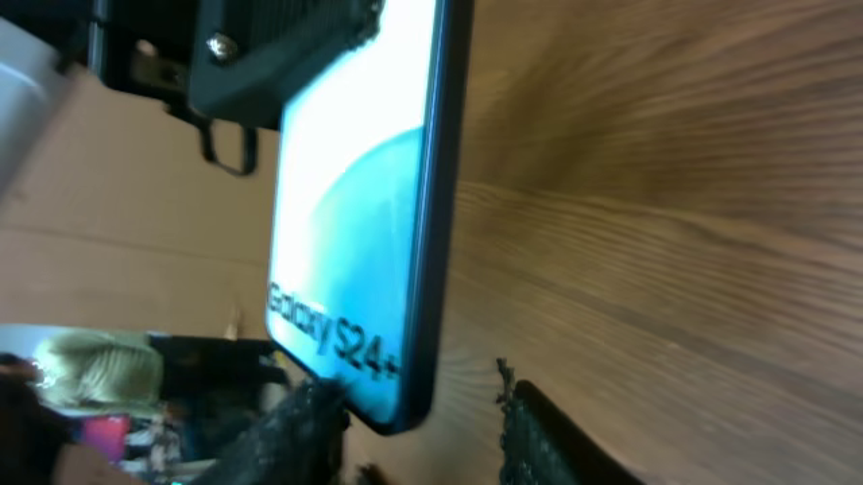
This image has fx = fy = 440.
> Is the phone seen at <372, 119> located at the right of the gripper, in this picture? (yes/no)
no
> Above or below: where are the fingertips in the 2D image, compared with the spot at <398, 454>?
above
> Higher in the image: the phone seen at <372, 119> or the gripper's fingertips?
the phone seen at <372, 119>
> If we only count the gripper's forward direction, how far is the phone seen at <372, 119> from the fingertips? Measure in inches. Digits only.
0.7
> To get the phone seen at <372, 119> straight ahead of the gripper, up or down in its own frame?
up
